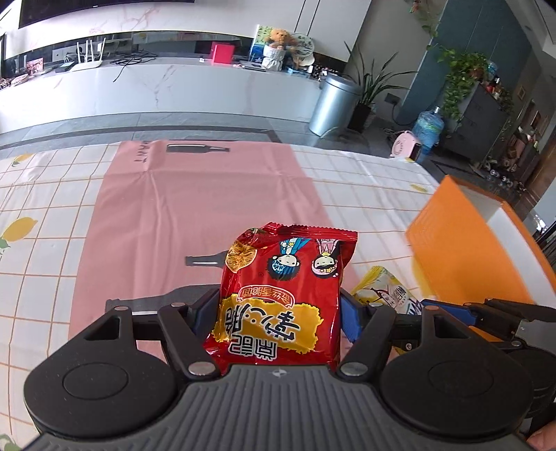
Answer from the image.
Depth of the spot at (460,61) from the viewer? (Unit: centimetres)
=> Approximately 162.5 centimetres.
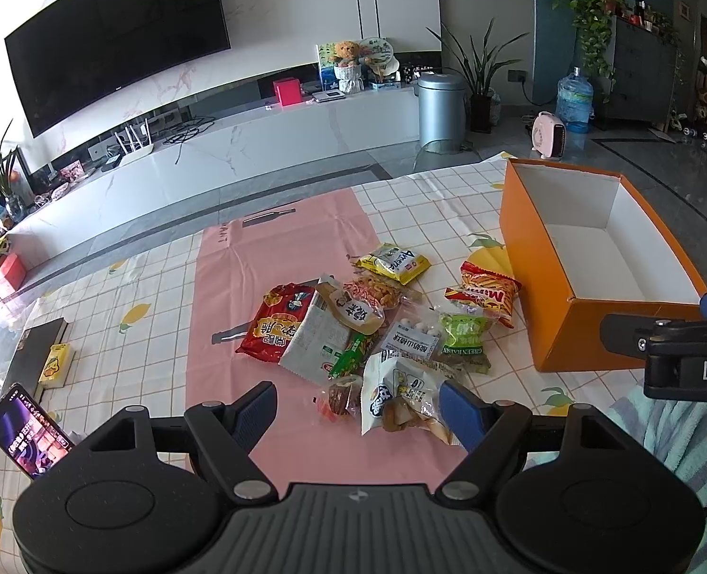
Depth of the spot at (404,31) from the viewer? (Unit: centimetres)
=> Approximately 162.6 centimetres.
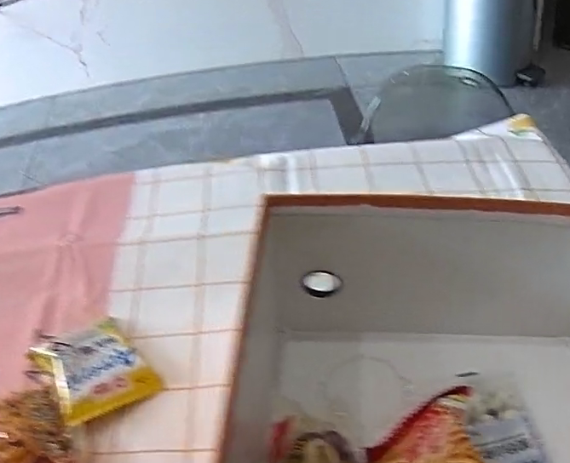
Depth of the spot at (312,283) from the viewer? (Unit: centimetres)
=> Approximately 41.0 centimetres.
